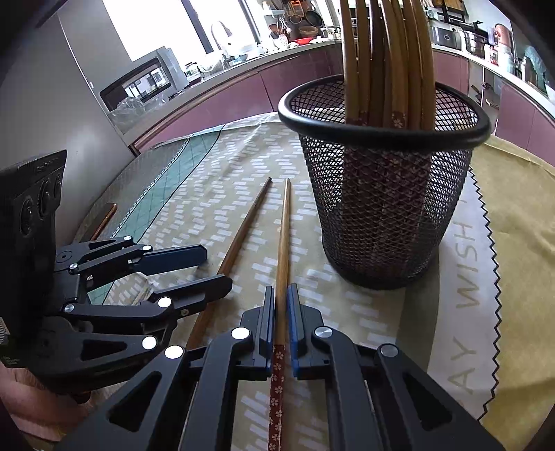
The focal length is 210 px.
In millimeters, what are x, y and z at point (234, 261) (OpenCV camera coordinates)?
(-34, 16, 159)

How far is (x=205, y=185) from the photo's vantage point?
0.239 metres

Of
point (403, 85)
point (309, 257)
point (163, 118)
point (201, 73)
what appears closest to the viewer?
point (403, 85)

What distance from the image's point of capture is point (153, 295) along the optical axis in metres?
0.102

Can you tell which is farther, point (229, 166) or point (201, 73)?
point (201, 73)

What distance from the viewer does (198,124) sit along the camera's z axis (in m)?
0.671

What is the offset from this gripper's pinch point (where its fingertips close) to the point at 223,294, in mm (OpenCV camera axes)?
(-38, -1, 6)

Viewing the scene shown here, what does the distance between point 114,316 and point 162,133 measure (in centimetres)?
69.6

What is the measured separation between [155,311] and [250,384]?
0.220 ft

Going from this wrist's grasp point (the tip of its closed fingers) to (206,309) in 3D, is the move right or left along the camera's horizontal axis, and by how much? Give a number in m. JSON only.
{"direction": "left", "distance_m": 0.052}

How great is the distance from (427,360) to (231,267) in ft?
0.474

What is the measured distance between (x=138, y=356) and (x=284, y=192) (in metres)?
0.165

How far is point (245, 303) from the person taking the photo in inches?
5.33

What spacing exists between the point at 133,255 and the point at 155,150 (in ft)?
1.329

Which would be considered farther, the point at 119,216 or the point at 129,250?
the point at 119,216

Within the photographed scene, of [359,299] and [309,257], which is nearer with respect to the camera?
[359,299]

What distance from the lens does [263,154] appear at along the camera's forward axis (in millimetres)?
242

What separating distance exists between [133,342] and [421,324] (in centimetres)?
14.5

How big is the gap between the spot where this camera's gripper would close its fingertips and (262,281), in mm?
20

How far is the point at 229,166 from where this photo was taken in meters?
0.244

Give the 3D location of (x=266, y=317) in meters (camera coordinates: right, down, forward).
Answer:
(-0.006, 0.035, 0.091)

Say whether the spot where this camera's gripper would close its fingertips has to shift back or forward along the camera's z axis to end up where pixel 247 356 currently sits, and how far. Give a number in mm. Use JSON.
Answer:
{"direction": "back", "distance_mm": 58}

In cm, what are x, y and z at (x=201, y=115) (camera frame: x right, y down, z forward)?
(-29.5, -46.9, 66.4)

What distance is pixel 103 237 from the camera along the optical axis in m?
0.270

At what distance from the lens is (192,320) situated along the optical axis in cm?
13.8

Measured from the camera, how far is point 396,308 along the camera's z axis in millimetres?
103

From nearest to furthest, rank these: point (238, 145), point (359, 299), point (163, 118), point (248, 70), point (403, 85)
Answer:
1. point (403, 85)
2. point (359, 299)
3. point (238, 145)
4. point (163, 118)
5. point (248, 70)
